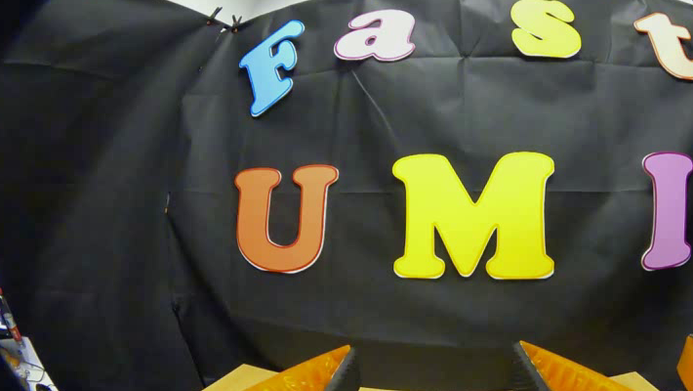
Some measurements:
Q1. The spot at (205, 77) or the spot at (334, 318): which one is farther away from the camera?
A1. the spot at (205, 77)

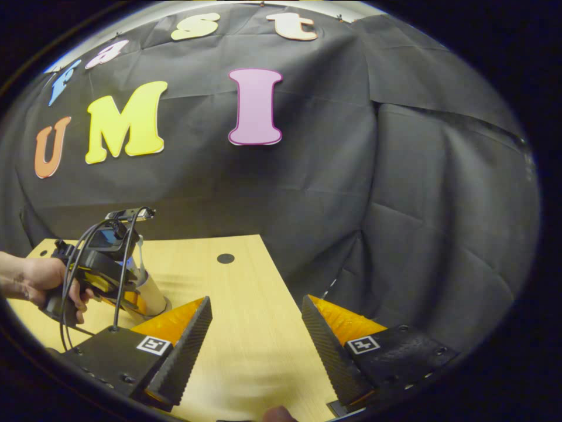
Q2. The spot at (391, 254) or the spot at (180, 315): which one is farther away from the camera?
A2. the spot at (391, 254)

